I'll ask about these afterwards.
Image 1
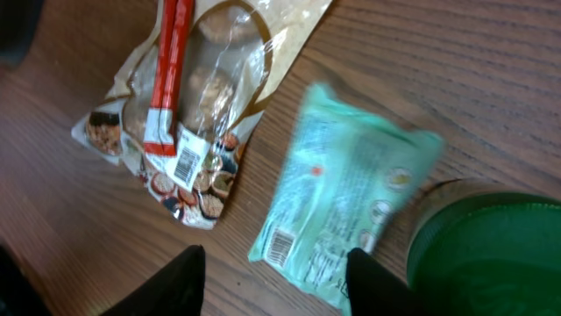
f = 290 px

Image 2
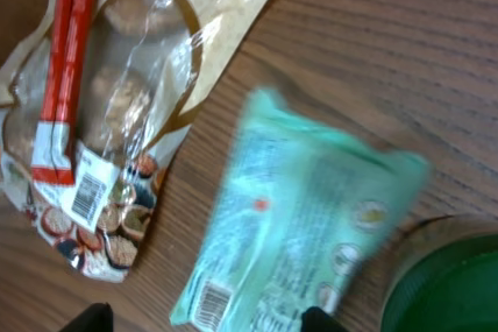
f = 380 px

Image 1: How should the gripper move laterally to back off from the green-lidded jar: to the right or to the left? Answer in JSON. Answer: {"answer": "left"}
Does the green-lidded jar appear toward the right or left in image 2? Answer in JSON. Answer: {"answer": "right"}
